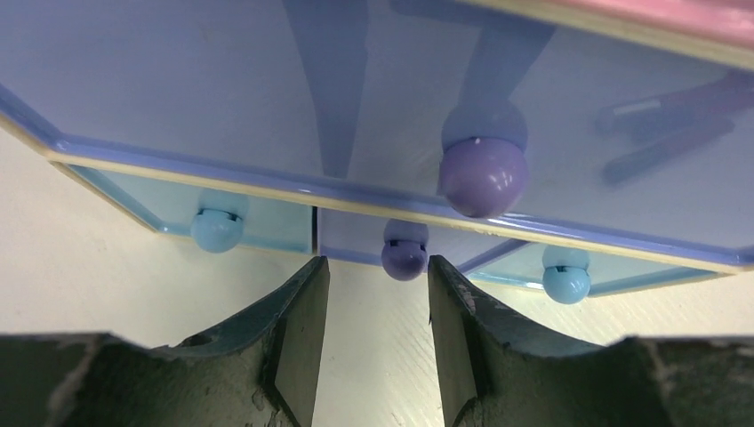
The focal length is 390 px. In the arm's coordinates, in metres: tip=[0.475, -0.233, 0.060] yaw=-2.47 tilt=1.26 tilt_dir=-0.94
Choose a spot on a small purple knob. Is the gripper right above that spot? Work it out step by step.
Small purple knob: pixel (483, 166)
Spot straight below the gripper: (367, 285)
Offset right in the picture ~ 0.014 m
Offset up in the picture ~ 0.003 m
Picture right, in the arm's axes = (cos(yaw), sin(yaw)) = (cos(-2.47), sin(-2.47)) = (-0.783, -0.622)
Picture up, in the arm's axes = (-sin(yaw), cos(yaw)) = (0.622, -0.783)
Move = offset right * picture right + offset up * picture up = 0.014 * (-0.783, -0.622) + 0.003 * (0.622, -0.783) = (-0.009, -0.011) m
New position = tip + move = (0.475, -0.233) + (-0.009, -0.011) = (0.466, -0.244) m
Distance to move = sqrt((-0.009)**2 + (-0.011)**2) = 0.014 m
Lined up (within 0.02 m)? 0.014 < 0.02, so yes
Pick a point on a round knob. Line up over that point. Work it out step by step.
Round knob: pixel (215, 226)
Spot straight below the gripper: (367, 285)
Offset right in the picture ~ -0.062 m
Offset up in the picture ~ 0.012 m
Picture right, in the arm's axes = (cos(yaw), sin(yaw)) = (cos(-2.47), sin(-2.47)) = (-0.783, -0.622)
Picture up, in the arm's axes = (-sin(yaw), cos(yaw)) = (0.622, -0.783)
Move = offset right * picture right + offset up * picture up = -0.062 * (-0.783, -0.622) + 0.012 * (0.622, -0.783) = (0.056, 0.029) m
New position = tip + move = (0.475, -0.233) + (0.056, 0.029) = (0.531, -0.204) m
Distance to move = sqrt(0.056**2 + 0.029**2) = 0.063 m
Already lined up (within 0.02 m)? 0.063 >= 0.02, so no
